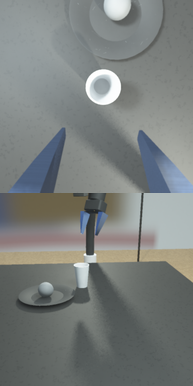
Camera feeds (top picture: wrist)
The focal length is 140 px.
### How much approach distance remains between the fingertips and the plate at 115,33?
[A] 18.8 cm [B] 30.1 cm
[B]

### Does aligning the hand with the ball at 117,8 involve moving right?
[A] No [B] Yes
[B]

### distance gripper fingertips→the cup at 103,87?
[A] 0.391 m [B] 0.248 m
[B]

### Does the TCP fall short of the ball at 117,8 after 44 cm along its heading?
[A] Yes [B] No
[B]

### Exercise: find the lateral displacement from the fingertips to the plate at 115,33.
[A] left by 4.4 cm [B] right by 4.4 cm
[B]

